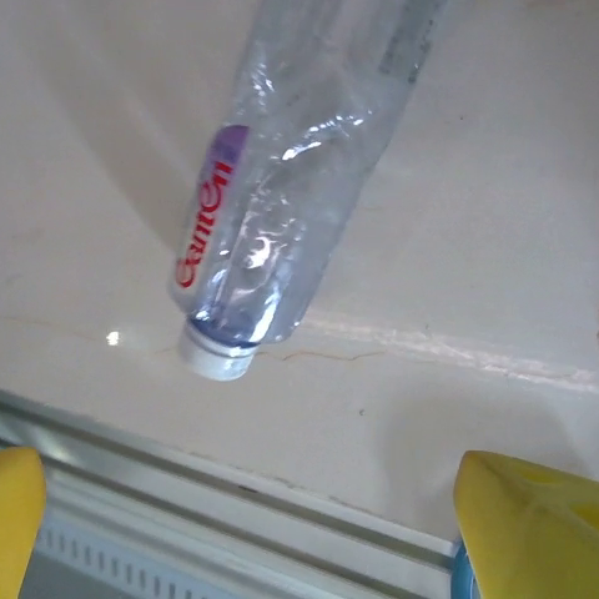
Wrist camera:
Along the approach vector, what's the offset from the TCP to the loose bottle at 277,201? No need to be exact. ~0.08 m
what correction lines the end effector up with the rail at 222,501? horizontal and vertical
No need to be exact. Left 0.01 m; down 0.15 m
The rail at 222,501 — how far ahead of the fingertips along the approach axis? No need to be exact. ~0.12 m
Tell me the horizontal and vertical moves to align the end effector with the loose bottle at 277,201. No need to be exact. Right 0.01 m; up 0.03 m
